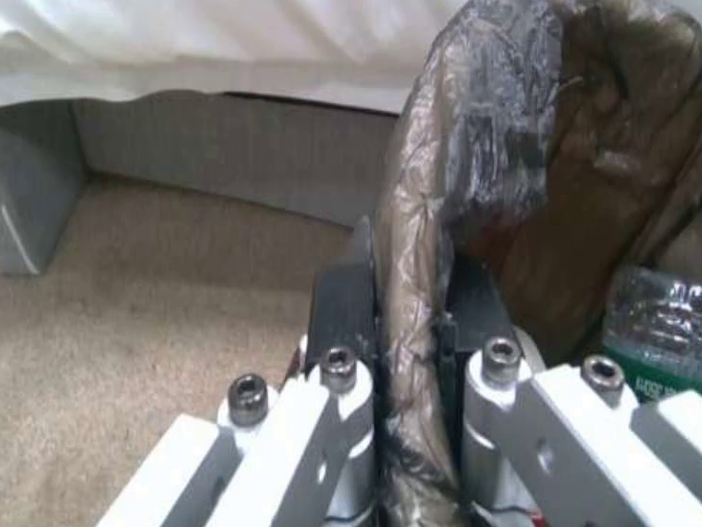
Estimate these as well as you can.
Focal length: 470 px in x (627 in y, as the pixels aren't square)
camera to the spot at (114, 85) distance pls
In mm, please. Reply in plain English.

The camera is 499 millimetres from the spot at (114, 85).

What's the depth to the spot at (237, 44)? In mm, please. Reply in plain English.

I'd estimate 440 millimetres.

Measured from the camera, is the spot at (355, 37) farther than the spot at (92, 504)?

No

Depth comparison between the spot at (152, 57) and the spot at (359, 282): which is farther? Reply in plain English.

The spot at (152, 57) lies farther out.

